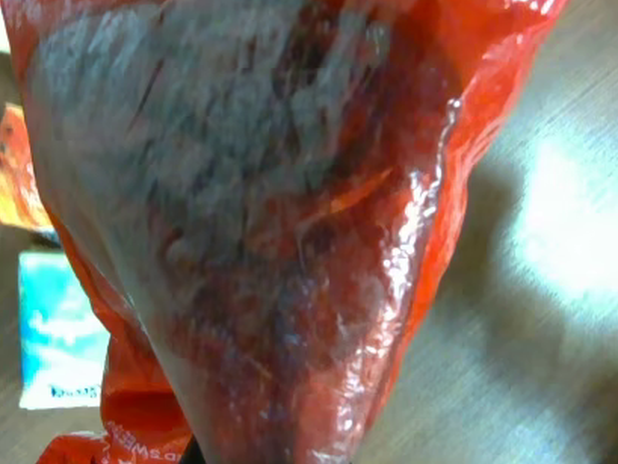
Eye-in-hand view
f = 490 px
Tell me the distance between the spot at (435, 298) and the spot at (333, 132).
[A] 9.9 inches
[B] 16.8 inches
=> [A] 9.9 inches
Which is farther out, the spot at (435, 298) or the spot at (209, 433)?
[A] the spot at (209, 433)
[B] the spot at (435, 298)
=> [B] the spot at (435, 298)
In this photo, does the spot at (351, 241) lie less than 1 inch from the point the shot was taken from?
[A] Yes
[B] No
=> [B] No
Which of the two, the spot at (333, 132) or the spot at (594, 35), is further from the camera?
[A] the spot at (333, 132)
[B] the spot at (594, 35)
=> [B] the spot at (594, 35)
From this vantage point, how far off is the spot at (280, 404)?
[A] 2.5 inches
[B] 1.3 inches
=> [A] 2.5 inches
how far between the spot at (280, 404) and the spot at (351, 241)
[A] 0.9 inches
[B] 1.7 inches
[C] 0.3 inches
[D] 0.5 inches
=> [A] 0.9 inches
